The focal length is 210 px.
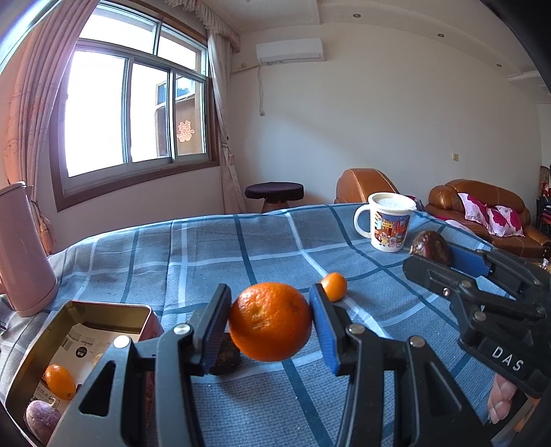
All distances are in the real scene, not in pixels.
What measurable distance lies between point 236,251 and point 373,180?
3.970ft

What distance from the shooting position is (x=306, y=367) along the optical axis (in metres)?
0.166

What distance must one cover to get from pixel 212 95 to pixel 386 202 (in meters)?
2.319

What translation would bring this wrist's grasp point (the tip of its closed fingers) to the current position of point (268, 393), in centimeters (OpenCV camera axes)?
(-0.1, 9.8, 1.0)

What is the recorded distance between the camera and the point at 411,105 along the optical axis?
1.736m

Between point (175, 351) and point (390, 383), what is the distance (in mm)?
181

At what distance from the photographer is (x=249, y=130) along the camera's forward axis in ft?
7.666

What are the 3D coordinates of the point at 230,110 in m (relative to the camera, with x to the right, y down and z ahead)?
(-0.482, -1.564, 2.276)

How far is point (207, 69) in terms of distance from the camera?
175.8 centimetres

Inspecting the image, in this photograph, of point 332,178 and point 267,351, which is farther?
point 332,178

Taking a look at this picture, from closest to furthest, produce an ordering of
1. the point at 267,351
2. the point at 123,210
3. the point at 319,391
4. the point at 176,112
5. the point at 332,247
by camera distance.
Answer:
1. the point at 267,351
2. the point at 319,391
3. the point at 332,247
4. the point at 123,210
5. the point at 176,112

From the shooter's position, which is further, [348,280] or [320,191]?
[320,191]

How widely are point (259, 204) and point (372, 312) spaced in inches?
90.08

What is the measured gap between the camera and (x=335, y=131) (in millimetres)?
2121

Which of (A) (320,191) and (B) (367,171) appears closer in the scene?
(B) (367,171)

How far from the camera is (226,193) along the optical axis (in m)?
2.391

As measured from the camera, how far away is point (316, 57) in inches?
68.01

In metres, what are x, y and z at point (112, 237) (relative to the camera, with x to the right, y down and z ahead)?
(-0.322, 0.005, 0.345)

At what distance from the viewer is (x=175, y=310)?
0.241m

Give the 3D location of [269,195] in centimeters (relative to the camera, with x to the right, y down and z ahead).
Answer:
(-0.3, -38.3, 202.0)

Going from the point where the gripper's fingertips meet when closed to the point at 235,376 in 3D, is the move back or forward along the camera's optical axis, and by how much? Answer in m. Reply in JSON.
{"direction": "forward", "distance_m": 0.027}

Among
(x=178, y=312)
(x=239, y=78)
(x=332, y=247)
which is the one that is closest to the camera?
(x=178, y=312)

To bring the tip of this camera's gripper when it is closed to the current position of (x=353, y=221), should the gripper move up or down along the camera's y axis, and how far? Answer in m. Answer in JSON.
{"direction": "up", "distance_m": 0.065}

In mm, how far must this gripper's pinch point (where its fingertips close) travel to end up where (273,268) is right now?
204

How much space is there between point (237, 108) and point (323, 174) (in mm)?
1346

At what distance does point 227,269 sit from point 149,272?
0.131 metres

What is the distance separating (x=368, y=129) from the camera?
2012mm
